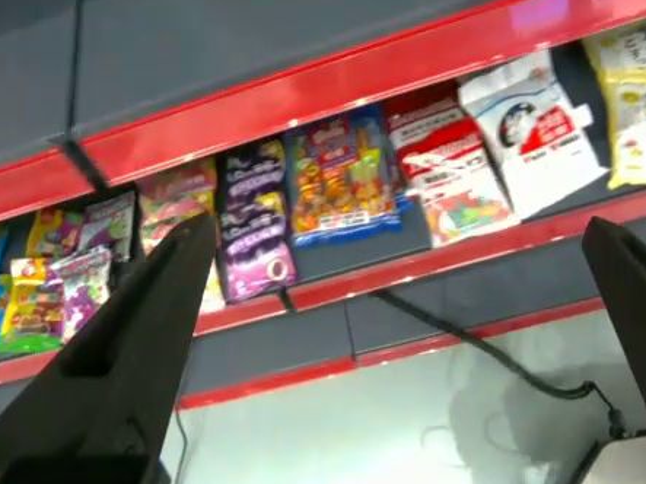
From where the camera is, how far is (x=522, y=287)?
3.272ft

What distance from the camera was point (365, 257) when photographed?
700 mm

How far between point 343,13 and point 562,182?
0.452 m

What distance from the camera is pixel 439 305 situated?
3.402 feet

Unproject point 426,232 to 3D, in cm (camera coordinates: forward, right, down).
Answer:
(68.3, 15.1, -1.3)

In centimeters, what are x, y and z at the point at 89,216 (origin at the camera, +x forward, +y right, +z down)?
(88.8, -41.0, -4.4)

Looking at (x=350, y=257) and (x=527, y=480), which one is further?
(x=527, y=480)

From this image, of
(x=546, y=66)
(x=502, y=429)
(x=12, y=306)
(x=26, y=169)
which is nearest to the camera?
(x=26, y=169)

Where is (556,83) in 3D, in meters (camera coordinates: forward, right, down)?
(0.653, 0.331, -0.224)

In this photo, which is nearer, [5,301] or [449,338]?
[5,301]

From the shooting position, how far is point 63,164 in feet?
1.244

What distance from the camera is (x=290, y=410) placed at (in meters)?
1.137

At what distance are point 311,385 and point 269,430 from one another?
145 mm

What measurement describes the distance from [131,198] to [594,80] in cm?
78.4

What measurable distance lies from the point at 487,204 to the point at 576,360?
58.5cm

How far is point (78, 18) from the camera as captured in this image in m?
0.423

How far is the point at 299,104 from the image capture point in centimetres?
34.3

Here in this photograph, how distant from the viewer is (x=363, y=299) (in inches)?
42.79

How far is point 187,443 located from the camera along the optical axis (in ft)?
3.880

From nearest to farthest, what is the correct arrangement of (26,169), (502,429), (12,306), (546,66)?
(26,169)
(546,66)
(12,306)
(502,429)

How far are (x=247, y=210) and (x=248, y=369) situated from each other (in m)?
0.488

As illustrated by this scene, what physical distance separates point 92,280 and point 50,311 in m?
0.089

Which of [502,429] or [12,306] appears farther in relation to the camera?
[502,429]
